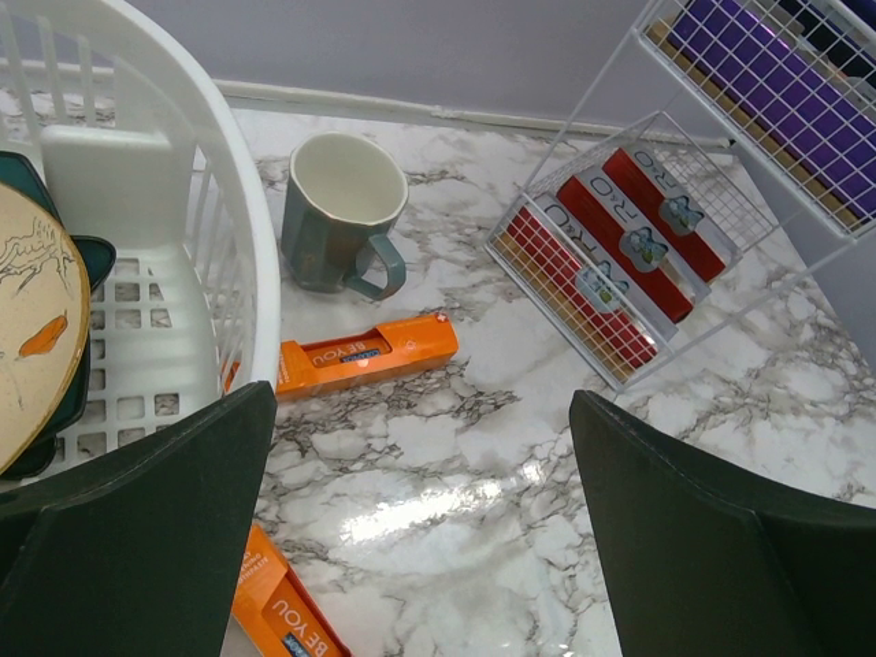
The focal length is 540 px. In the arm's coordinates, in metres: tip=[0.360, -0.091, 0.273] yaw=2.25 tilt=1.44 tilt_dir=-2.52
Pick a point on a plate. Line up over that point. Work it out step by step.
Plate: at (44, 279)
Going straight down, the gripper lands at: (290, 552)
Gap right in the picture: about -0.163 m
Gap up in the picture: about 0.119 m
Picture right, in the arm's axes = (cos(yaw), sin(yaw)) = (cos(2.25), sin(2.25)) = (-0.628, 0.778)
Picture up, in the arm's axes = (-sin(yaw), cos(yaw)) = (-0.778, -0.628)
Move = gap right * picture right + gap up * picture up = -0.163 * (-0.628, 0.778) + 0.119 * (-0.778, -0.628) = (0.010, -0.202) m
Target = tip + move = (0.360, -0.091) + (0.010, -0.202) = (0.370, -0.293) m
Distance to move = sqrt(0.010^2 + (-0.202)^2) = 0.202 m
Lined up before the move (within 0.02 m)? 0.202 >= 0.02, so no
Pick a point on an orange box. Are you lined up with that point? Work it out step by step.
Orange box: at (281, 619)
Going straight down, the gripper lands at: (290, 552)
Gap right in the picture: about -0.003 m
Gap up in the picture: about -0.041 m
Picture right, in the arm's axes = (cos(yaw), sin(yaw)) = (cos(2.25), sin(2.25)) = (-0.628, 0.778)
Picture up, in the arm's axes = (-sin(yaw), cos(yaw)) = (-0.778, -0.628)
Move = gap right * picture right + gap up * picture up = -0.003 * (-0.628, 0.778) + (-0.041) * (-0.778, -0.628) = (0.034, 0.023) m
Target = tip + move = (0.360, -0.091) + (0.034, 0.023) = (0.394, -0.068) m
Distance to move = sqrt(0.034^2 + 0.023^2) = 0.041 m
Lined up (within 0.02 m)? 0.041 >= 0.02, so no
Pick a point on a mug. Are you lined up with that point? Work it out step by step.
Mug: at (348, 188)
Going straight down, the gripper lands at: (290, 552)
Gap right in the picture: about -0.006 m, ignoring height (the point only appears right of the landing spot because of the viewpoint)
Gap up in the picture: about 0.232 m
Picture right, in the arm's axes = (cos(yaw), sin(yaw)) = (cos(2.25), sin(2.25)) = (-0.628, 0.778)
Picture up, in the arm's axes = (-sin(yaw), cos(yaw)) = (-0.778, -0.628)
Move = gap right * picture right + gap up * picture up = -0.006 * (-0.628, 0.778) + 0.232 * (-0.778, -0.628) = (-0.177, -0.150) m
Target = tip + move = (0.360, -0.091) + (-0.177, -0.150) = (0.183, -0.241) m
Distance to move = sqrt((-0.177)^2 + (-0.150)^2) = 0.232 m
Lined up (within 0.02 m)? 0.232 >= 0.02, so no
